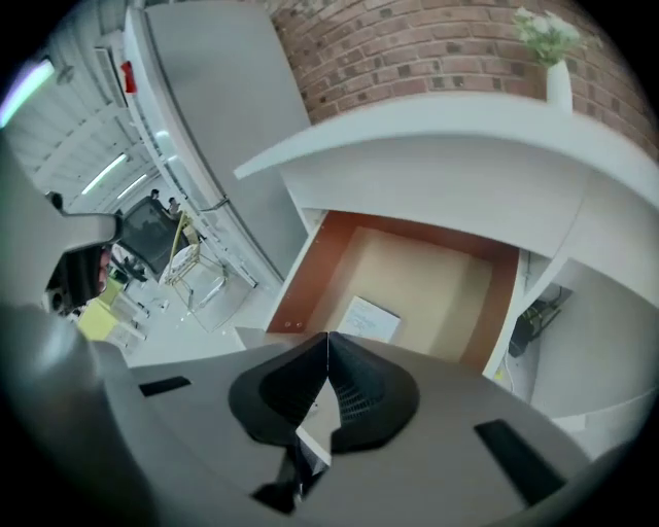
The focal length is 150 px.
Pixel (354, 285): less than 0.18 m from camera? Format: JSON
Answer:
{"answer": false}
Give me the depth of the drawer at (431, 284). (Unit: m) Format: JSON
Answer:
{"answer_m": 0.225}
Let me know the depth of pixel (388, 300). (Unit: m) Format: JSON
Answer:
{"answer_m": 0.258}
Camera distance of pixel (356, 165), in m? Format: JSON
Answer:
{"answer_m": 0.130}
